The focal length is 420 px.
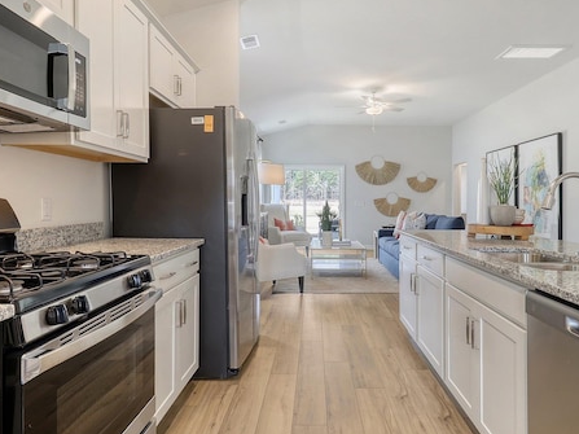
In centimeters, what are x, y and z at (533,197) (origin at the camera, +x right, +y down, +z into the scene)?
(337, -27, 560)

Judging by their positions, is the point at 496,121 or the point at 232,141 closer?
the point at 232,141

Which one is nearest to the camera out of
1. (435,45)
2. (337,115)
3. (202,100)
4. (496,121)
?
(202,100)

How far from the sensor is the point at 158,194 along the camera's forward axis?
2.59 meters

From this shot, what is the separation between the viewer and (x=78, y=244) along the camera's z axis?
2.25 meters

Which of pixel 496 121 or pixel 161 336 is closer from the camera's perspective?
pixel 161 336

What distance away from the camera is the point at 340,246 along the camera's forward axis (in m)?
6.25

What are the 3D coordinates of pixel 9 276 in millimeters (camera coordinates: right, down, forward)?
(-750, 161, 1169)

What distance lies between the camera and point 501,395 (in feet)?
5.02

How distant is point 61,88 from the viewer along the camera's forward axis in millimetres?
1588

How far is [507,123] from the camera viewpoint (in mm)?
6458

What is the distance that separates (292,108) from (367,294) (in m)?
3.99

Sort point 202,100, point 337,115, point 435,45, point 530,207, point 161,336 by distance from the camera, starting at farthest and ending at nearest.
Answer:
point 337,115
point 530,207
point 435,45
point 202,100
point 161,336

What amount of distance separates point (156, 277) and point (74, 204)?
754 mm

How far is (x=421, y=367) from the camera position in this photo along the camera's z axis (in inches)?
107

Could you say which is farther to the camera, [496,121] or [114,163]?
[496,121]

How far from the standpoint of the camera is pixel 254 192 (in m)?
2.98

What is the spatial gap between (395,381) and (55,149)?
2243mm

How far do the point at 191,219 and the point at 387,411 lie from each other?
5.12 feet

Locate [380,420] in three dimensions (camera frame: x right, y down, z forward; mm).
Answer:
(463, 1034, 2087)

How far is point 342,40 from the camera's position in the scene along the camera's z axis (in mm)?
4458

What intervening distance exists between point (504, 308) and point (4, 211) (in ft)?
6.51

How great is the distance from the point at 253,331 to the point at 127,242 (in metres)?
1.14
